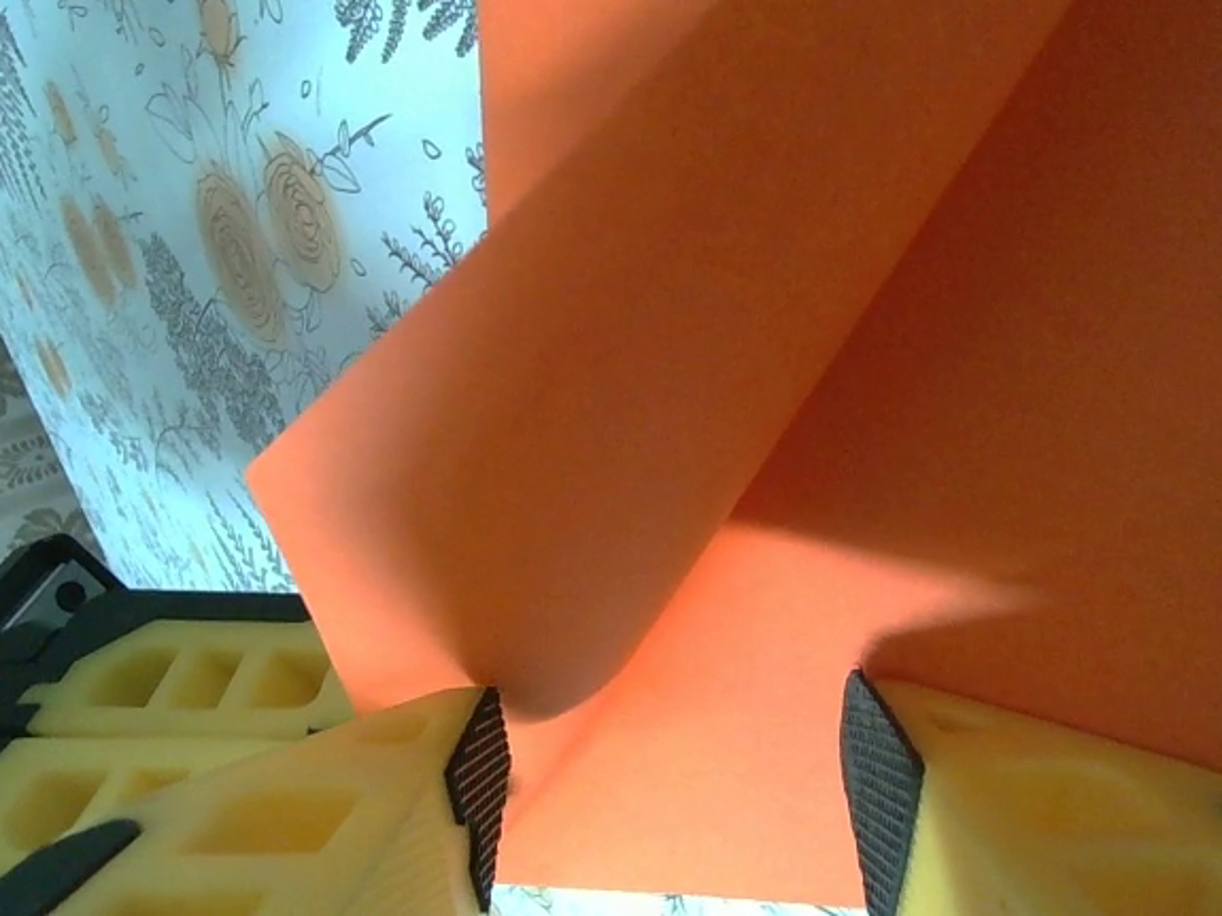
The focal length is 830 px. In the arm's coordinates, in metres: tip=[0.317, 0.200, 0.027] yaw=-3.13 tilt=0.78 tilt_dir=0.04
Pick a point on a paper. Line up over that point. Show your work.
Paper: at (832, 324)
Spot straight below the gripper: (731, 677)
Error right in the image: about 0.010 m
Error up in the image: about 0.047 m
Image right, in the arm's axes = (cos(yaw), sin(yaw)) = (cos(-3.13), sin(-3.13)) = (-1.000, -0.012)
Image up, in the arm's axes = (-sin(yaw), cos(yaw)) = (0.012, -1.000)
Move = error right * image right + error up * image up = 0.010 * (-1.000, -0.012) + 0.047 * (0.012, -1.000) = (-0.009, -0.047) m
New position = tip + move = (0.317, 0.200) + (-0.009, -0.047) = (0.308, 0.153) m
Distance to move = sqrt((-0.009)^2 + (-0.047)^2) = 0.048 m
Already lined up (within 0.02 m)? 0.048 >= 0.02, so no
